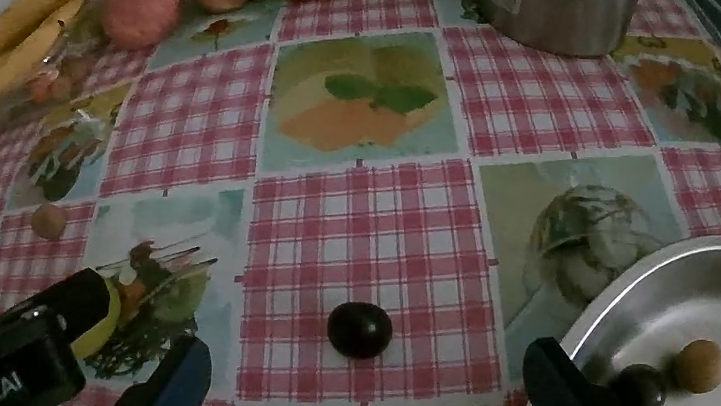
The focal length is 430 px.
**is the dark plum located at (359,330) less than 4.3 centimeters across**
yes

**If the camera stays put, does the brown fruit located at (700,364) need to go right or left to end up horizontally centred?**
left

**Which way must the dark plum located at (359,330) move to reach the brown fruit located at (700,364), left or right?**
right

